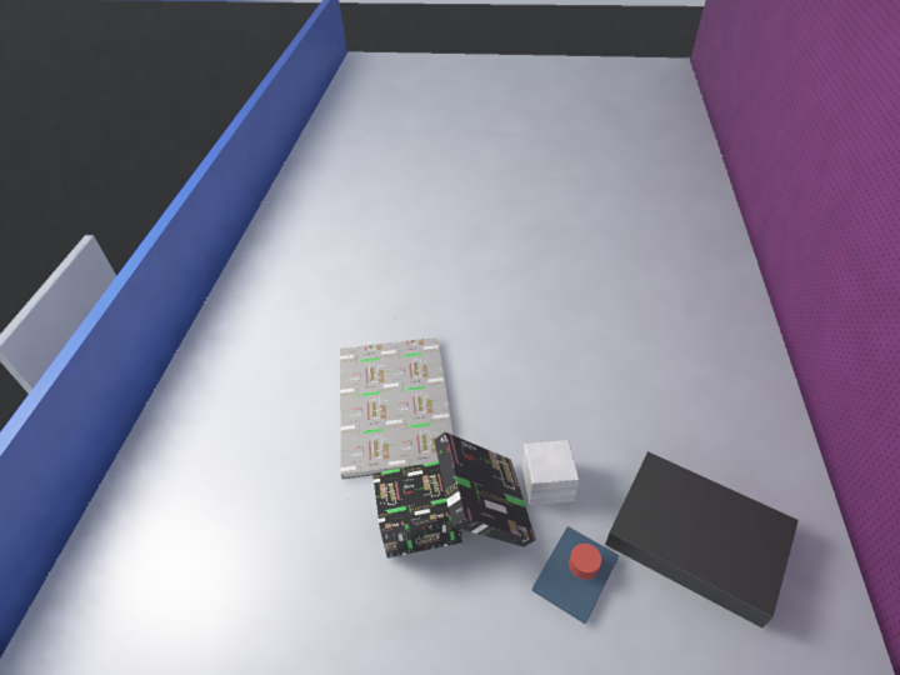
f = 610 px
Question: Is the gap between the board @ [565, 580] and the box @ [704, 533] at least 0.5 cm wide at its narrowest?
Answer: yep

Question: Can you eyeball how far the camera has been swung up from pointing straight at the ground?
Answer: ~43 degrees

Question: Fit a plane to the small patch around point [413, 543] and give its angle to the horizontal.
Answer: ~90 degrees

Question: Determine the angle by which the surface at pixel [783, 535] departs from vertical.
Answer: ~90 degrees

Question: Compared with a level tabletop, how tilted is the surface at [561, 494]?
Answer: ~90 degrees

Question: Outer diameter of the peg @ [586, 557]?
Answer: ~3.6 cm

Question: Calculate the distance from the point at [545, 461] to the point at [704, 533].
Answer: ~20.7 cm

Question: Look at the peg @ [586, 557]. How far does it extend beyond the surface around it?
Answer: ~2.1 cm

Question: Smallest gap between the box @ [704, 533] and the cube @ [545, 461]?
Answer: ~5.8 cm

